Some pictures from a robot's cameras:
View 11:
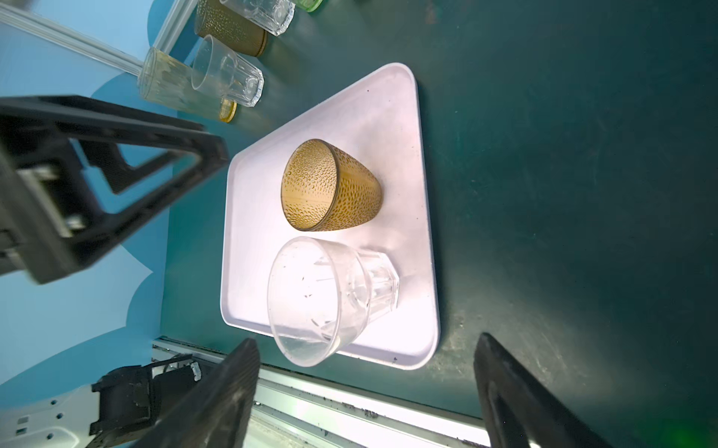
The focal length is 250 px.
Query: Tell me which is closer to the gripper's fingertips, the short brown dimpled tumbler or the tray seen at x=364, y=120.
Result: The short brown dimpled tumbler.
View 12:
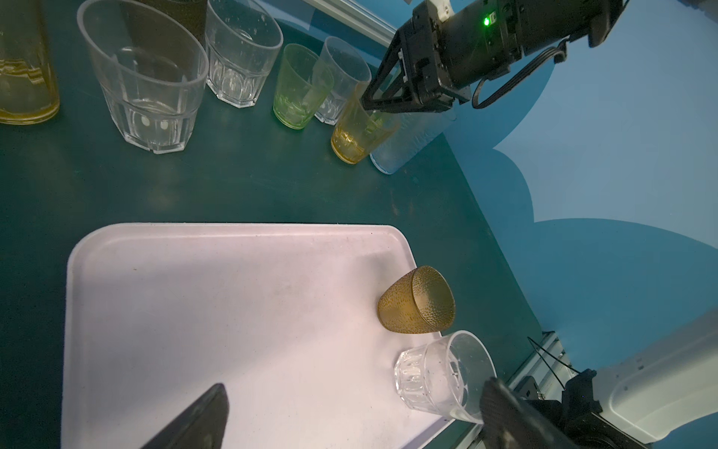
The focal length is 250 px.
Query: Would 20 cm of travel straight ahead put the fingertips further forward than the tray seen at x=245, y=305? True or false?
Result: True.
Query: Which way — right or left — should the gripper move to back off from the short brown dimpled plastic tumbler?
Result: Left.
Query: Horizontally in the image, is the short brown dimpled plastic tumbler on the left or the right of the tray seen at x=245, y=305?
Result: Right.
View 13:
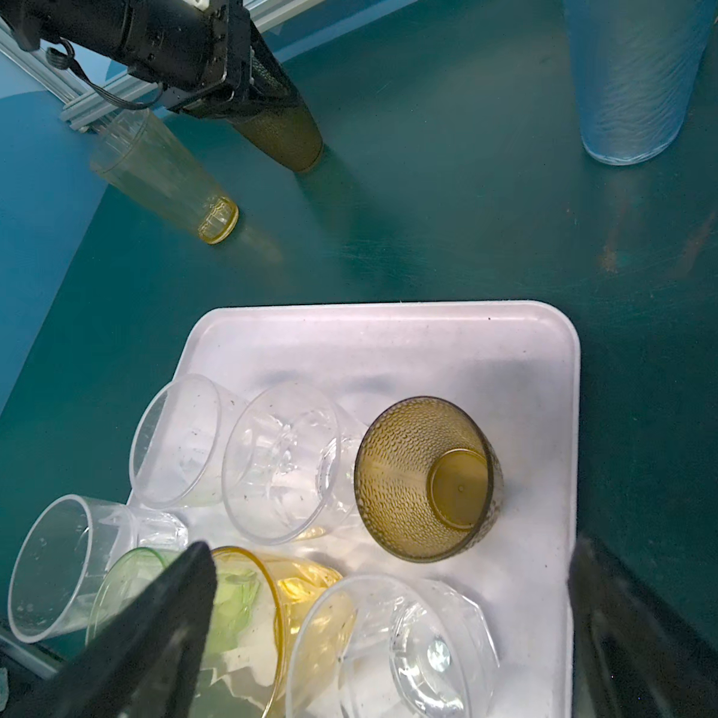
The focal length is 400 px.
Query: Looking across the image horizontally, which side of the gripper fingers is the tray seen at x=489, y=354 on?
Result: Right.
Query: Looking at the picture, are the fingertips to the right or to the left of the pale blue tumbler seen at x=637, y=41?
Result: Left.
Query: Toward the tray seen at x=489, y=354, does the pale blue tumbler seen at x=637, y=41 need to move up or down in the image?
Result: Down.
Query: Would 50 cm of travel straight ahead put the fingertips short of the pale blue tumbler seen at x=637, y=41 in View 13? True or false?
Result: False.
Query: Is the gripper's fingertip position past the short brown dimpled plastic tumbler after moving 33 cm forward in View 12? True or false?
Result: True.
